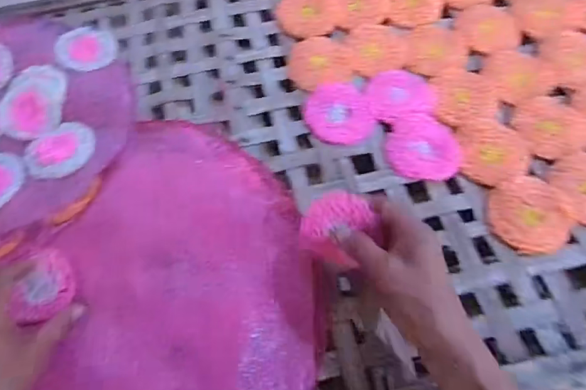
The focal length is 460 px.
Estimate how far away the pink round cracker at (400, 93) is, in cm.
55.0
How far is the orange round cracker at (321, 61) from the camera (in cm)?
57.8
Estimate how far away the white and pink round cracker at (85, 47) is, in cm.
60.4
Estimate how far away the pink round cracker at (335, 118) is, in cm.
54.2
